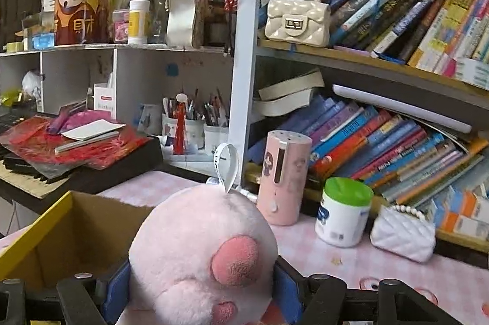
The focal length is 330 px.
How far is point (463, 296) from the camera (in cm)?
38.9
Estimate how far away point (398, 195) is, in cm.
60.0
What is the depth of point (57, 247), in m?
0.374
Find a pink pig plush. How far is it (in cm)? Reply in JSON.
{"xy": [203, 255], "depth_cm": 10.8}
